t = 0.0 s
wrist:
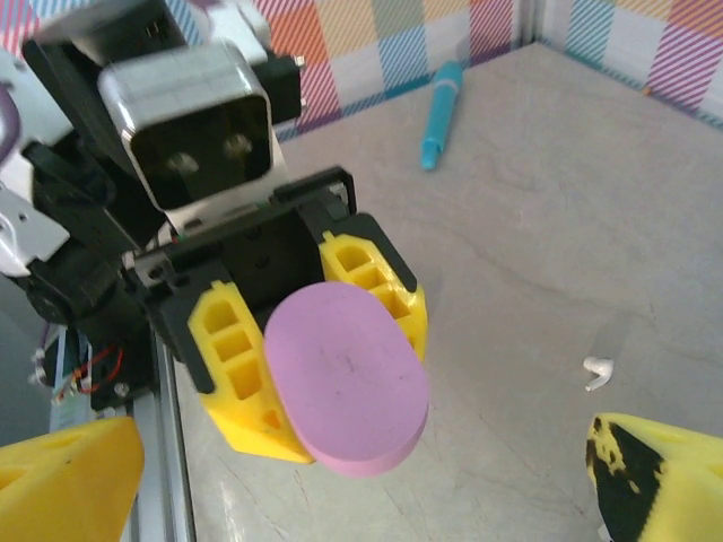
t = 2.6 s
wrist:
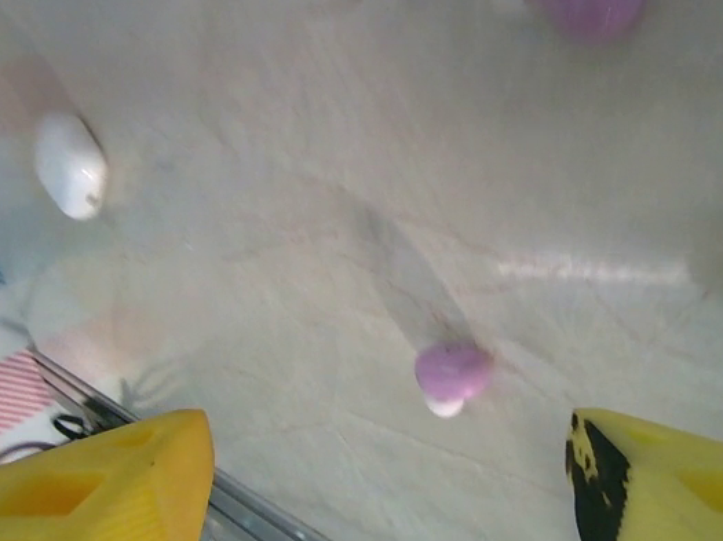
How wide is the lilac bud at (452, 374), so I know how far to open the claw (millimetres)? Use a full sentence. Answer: Side to side, the width of the lilac bud at (452, 374) is about 22 mm.
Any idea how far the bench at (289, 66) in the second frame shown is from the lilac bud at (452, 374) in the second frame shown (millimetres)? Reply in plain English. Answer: Straight-line distance, the bench at (289, 66) in the second frame shown to the lilac bud at (452, 374) in the second frame shown: 101 mm.
